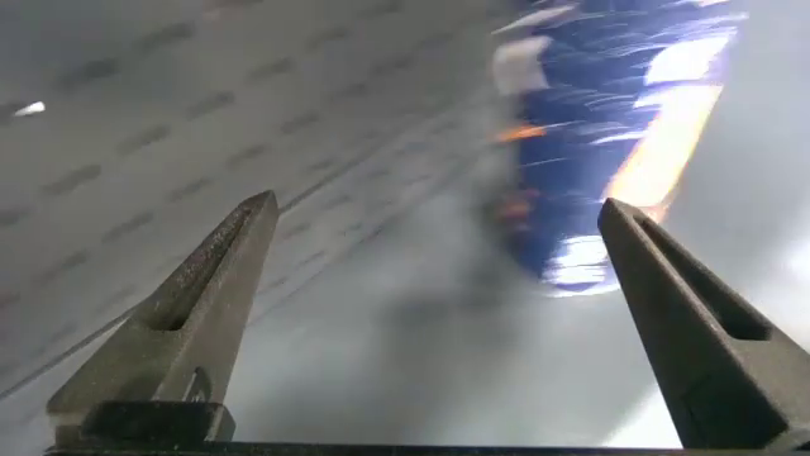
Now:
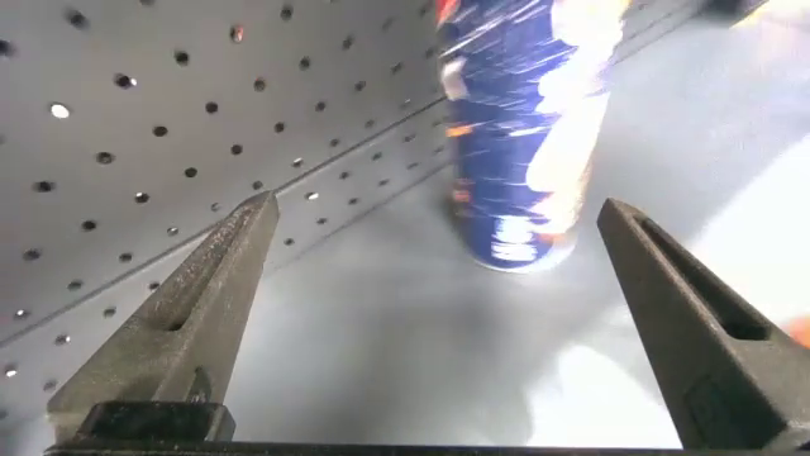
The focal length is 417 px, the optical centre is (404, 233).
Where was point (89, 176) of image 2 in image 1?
[61, 199]
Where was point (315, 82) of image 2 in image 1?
[347, 63]
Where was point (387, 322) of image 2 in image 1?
[434, 353]
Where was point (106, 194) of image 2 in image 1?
[87, 219]
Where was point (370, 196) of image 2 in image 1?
[400, 199]
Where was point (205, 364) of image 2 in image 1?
on the gripper
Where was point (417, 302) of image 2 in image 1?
[466, 327]
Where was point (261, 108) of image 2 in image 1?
[277, 101]
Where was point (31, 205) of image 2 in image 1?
out of view
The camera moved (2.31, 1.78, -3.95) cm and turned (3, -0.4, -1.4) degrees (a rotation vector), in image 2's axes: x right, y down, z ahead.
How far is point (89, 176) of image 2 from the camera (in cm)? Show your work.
In image 1: (61, 199)
Lens distortion: small
Without the rotation = (61, 199) rotated by (-3, 0.4, 1.4) degrees = (68, 213)
Parallax in y = 213 - 176 = 37 px
Pixels from centre = 213 - 233 = -20 px
Depth = (focal length * move down - pixels from centre * move ahead) / parallax = (417 * 1.78 - (-20) * (-3.95)) / 37 = (742.26 - 79) / 37 = 663.26 / 37 = 17.9 cm
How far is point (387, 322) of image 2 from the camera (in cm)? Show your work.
In image 1: (434, 353)
Lens distortion: small
Without the rotation = (434, 353) rotated by (-3, 0.4, 1.4) degrees = (434, 378)
Parallax in y = 378 - 322 = 56 px
Pixels from centre = 378 - 233 = 145 px
Depth = (focal length * move down - pixels from centre * move ahead) / parallax = (417 * 1.78 - 145 * (-3.95)) / 56 = (742.26 - (-572.75)) / 56 = 1315.01 / 56 = 23.5 cm
